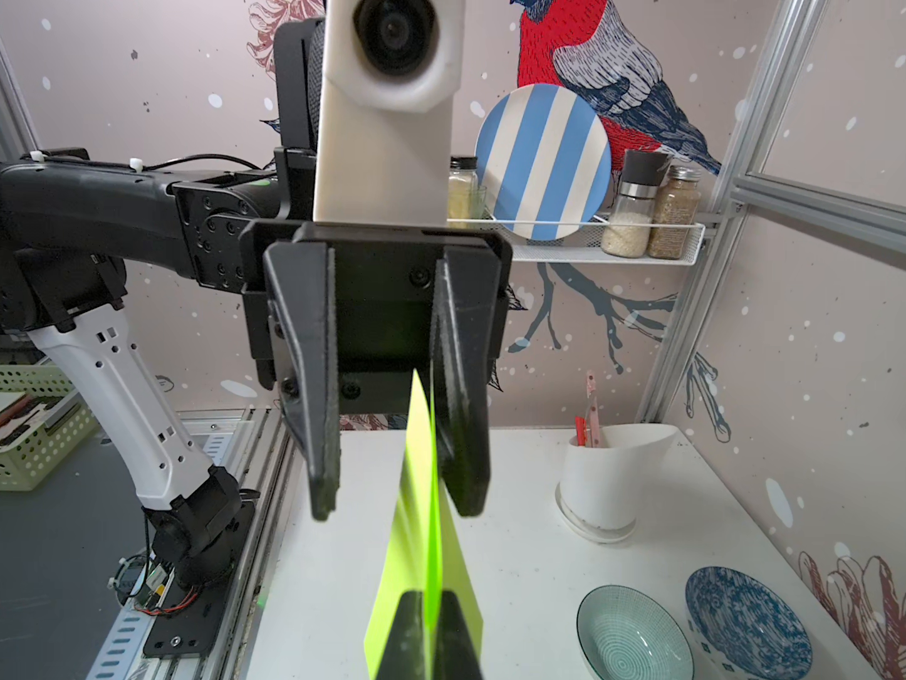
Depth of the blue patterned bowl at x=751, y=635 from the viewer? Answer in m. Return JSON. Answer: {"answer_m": 0.488}
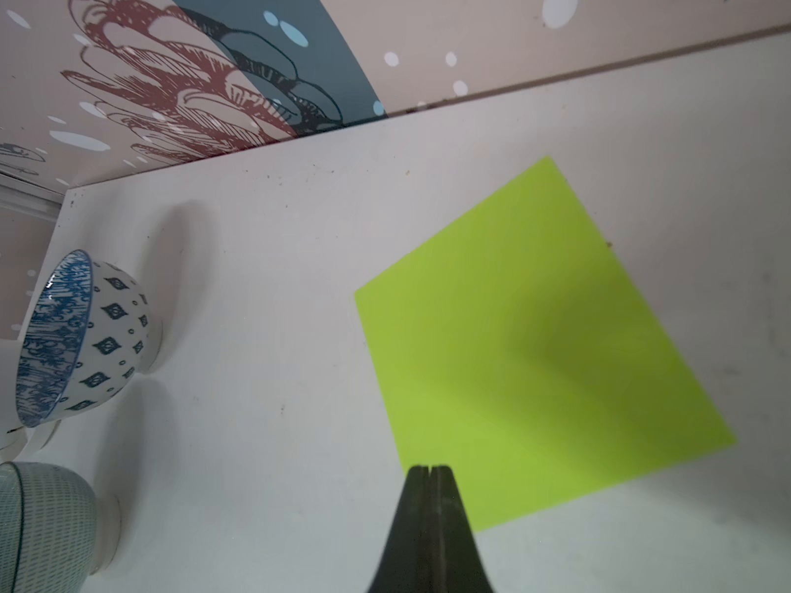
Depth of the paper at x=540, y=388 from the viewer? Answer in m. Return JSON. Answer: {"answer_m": 0.129}
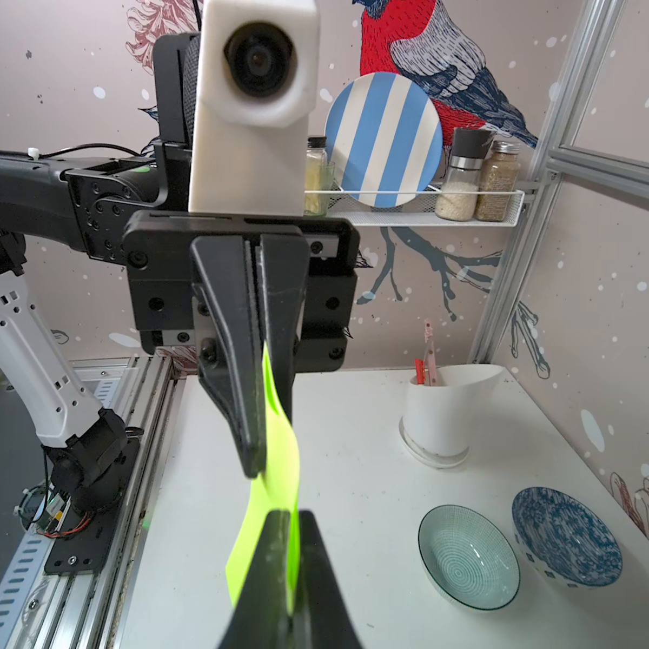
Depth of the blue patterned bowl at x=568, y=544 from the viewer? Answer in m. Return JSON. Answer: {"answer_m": 0.490}
